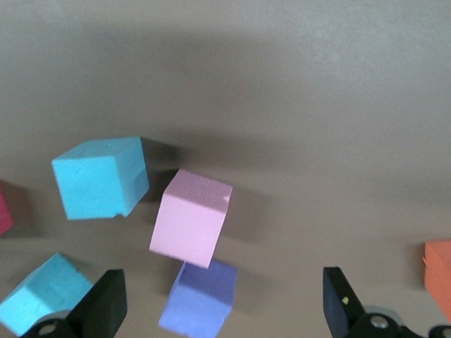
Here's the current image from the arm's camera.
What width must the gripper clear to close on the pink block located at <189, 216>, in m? 0.060 metres.
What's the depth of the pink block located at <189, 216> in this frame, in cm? 30.4 centimetres.
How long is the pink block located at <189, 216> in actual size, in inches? 3.3 inches.
